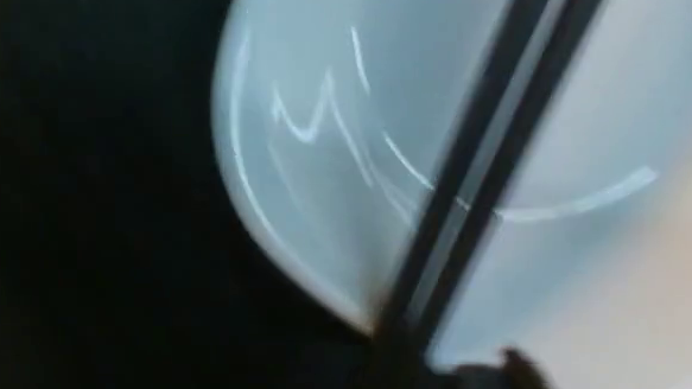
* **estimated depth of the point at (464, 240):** 23.3 cm.
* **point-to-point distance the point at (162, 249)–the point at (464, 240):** 6.5 cm.
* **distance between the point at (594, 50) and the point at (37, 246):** 12.5 cm.
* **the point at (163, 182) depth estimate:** 22.9 cm.
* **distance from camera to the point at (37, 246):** 22.9 cm.
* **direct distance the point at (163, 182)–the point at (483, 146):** 6.8 cm.
